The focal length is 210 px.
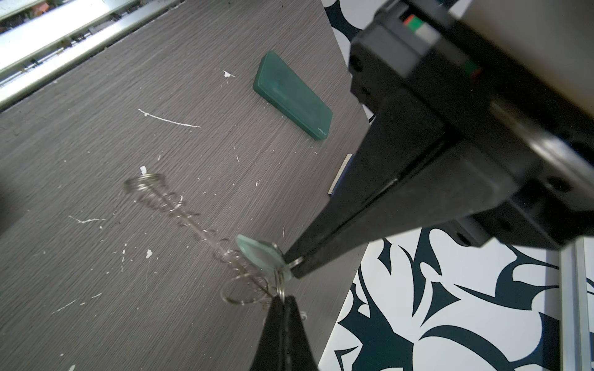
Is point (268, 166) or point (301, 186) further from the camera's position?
point (301, 186)

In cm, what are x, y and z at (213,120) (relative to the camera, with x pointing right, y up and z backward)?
(-11.2, 10.0, -33.2)

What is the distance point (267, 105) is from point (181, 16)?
17.3 cm

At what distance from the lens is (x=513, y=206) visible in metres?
0.07

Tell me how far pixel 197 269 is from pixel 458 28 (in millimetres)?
363

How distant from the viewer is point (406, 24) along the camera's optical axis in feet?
0.24

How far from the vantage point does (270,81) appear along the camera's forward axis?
1.221 feet

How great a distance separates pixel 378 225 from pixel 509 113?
0.05m

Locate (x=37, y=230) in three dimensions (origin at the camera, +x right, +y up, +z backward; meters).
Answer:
(-0.258, -0.042, -0.217)

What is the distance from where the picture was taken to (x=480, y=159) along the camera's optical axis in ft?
0.20

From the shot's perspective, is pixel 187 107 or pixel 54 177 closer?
pixel 54 177

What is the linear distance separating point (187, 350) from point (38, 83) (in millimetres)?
369

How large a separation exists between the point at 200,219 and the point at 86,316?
0.16 m

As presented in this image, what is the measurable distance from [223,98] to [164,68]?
0.09 metres

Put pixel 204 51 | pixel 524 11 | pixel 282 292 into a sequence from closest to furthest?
1. pixel 524 11
2. pixel 282 292
3. pixel 204 51

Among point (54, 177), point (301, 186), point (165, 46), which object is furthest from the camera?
point (301, 186)

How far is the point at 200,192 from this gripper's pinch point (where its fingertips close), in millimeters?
266

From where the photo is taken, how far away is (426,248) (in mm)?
612

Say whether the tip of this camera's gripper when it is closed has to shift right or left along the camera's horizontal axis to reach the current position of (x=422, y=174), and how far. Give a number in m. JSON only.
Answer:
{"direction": "right", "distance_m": 0.046}

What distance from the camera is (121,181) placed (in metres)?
0.26

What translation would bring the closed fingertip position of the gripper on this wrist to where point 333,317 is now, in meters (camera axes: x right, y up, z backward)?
(0.138, -0.286, -0.480)

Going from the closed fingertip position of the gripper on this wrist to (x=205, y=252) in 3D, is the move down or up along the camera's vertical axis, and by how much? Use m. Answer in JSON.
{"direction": "down", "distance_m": 0.046}

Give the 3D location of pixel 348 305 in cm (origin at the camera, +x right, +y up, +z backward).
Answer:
(19.5, -33.4, -62.5)

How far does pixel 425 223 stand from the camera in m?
0.07

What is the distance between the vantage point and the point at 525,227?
3.00 inches

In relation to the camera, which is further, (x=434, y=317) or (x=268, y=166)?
(x=434, y=317)

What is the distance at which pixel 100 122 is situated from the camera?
245mm
